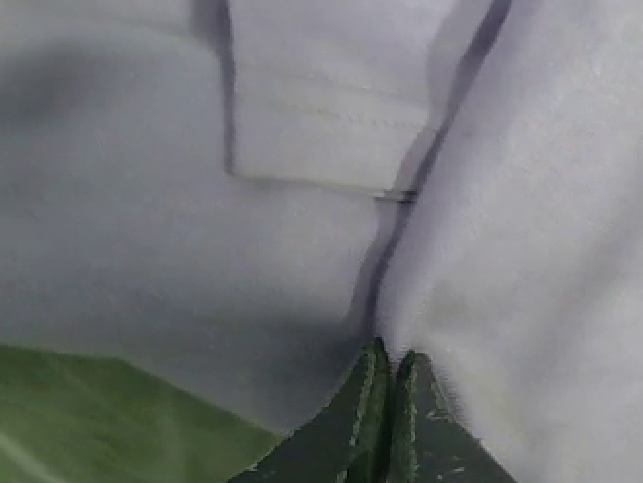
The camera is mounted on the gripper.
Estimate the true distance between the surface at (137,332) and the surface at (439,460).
It comes to 8 centimeters.

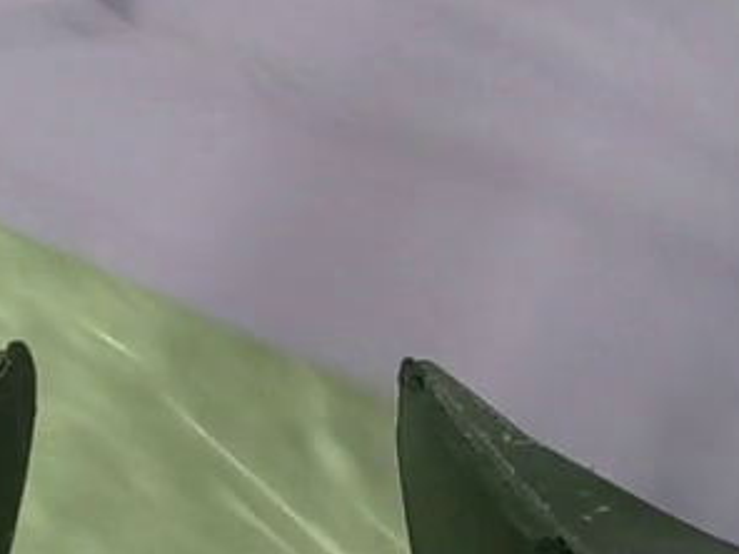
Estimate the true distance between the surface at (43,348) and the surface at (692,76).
It comes to 31 centimeters.

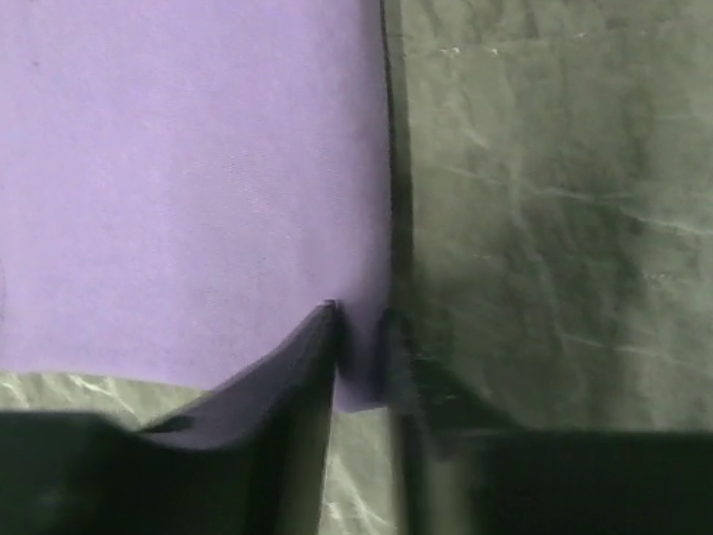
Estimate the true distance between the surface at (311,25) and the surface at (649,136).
It comes to 9 centimeters.

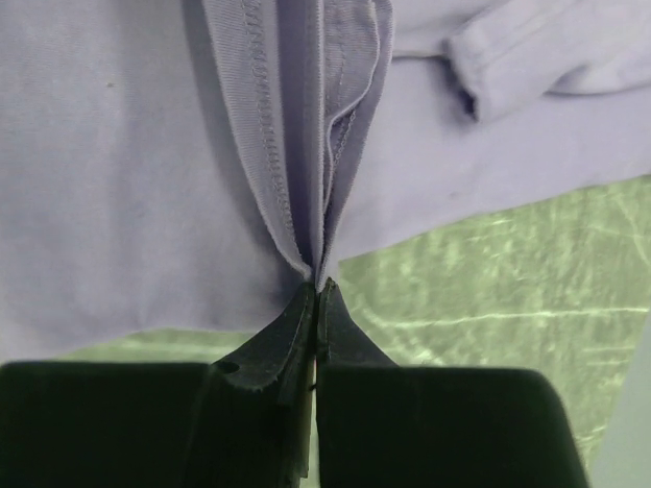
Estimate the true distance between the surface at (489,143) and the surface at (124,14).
It comes to 19 centimeters.

